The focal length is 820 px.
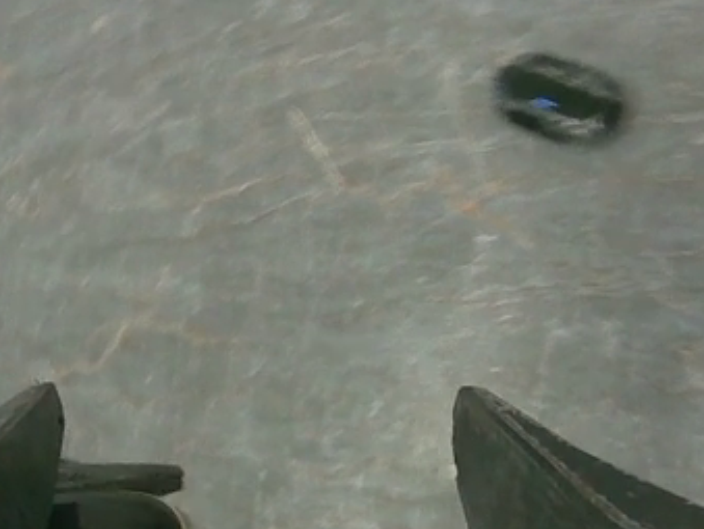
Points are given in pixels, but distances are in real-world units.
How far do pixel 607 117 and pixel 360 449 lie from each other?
0.684ft

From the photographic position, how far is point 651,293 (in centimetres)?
39.5

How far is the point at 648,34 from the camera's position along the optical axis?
0.425 m

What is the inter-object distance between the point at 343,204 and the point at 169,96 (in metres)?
0.167

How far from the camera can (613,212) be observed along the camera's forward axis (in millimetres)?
412

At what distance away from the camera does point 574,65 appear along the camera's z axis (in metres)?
0.416

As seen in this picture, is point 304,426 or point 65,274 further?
point 65,274

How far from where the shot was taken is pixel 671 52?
1.374ft

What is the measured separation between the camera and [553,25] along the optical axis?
44.9 centimetres

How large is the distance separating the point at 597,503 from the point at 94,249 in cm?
50.6

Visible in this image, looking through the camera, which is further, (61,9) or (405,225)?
(61,9)

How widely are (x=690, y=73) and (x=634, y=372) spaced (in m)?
0.148

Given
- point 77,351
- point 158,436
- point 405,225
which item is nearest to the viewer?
point 405,225

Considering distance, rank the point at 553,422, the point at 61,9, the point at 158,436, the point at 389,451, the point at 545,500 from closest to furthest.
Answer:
1. the point at 545,500
2. the point at 553,422
3. the point at 389,451
4. the point at 158,436
5. the point at 61,9

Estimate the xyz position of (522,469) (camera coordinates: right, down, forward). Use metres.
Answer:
(0.023, 0.028, 0.113)

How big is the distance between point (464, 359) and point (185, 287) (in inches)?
7.42

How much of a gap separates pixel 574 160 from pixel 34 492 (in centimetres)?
35.4

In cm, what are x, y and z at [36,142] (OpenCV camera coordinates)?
(-24.3, -9.4, 60.6)

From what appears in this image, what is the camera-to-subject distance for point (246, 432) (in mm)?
467

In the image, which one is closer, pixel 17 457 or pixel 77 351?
pixel 17 457

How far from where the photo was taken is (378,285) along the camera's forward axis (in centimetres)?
45.5

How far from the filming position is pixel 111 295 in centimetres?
53.7

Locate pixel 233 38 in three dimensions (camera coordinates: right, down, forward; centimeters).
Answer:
(-8.0, -15.1, 54.4)
